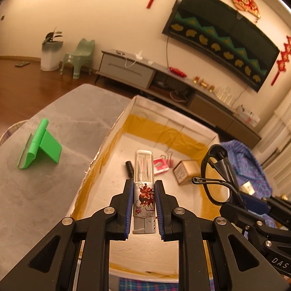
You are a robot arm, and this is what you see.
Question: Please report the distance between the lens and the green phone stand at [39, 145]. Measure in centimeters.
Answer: About 19.4 centimeters

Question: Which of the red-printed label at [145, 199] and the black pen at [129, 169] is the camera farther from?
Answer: The black pen

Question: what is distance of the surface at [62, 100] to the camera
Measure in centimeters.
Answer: About 37.8 centimeters

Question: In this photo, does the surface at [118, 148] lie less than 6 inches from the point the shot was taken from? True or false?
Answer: False

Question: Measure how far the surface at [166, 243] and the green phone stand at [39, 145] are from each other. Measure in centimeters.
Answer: About 29.0 centimeters

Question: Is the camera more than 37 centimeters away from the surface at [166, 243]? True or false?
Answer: False

